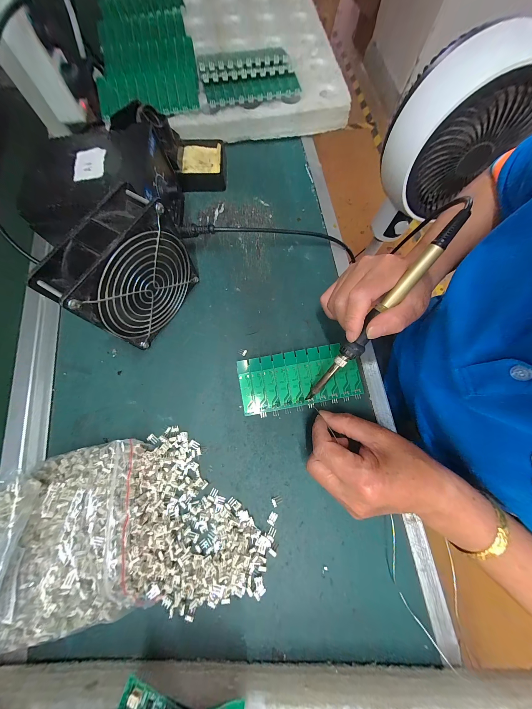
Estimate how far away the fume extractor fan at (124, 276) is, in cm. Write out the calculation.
Opposite edges: (169, 207), (75, 314)
Actual span ≈ 14.7 cm
Span in the image = √((169 - 75)² + (314 - 207)²) = 142 px
Focal length ≈ 220 px
Distance = focal length · actual span / span in the image = 220 · 14.7 / 142 = 22.8 cm
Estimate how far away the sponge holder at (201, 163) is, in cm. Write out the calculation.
Opposite edges: (201, 139), (201, 192)
Actual span ≈ 7.9 cm
Span in the image = 192 - 139 = 53 px
Distance = focal length · actual span / span in the image = 220 · 7.9 / 53 = 32.8 cm
